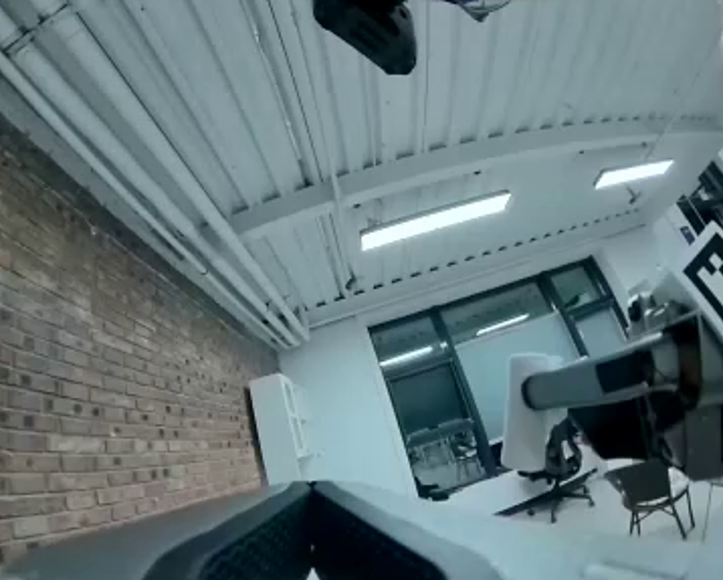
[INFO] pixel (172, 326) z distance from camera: 1.4m.
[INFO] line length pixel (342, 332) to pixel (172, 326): 2.2m.
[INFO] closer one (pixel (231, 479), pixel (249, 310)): Pixel (231, 479).
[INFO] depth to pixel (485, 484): 2.8m.
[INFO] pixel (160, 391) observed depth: 1.1m.
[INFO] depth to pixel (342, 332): 3.5m.
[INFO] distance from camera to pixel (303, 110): 1.5m.
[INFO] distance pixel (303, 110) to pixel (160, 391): 1.6m.
